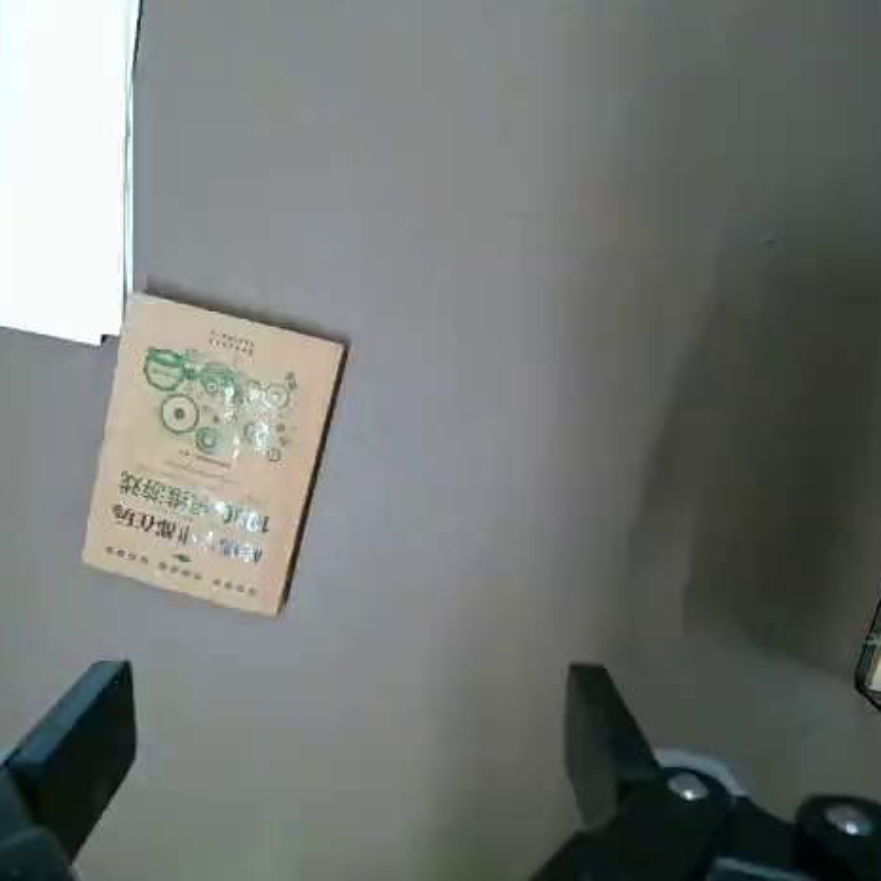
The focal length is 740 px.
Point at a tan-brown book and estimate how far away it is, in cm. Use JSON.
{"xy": [221, 407], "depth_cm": 58.1}
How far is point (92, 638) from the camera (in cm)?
64.1
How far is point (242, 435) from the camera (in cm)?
58.3
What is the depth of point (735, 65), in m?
0.516
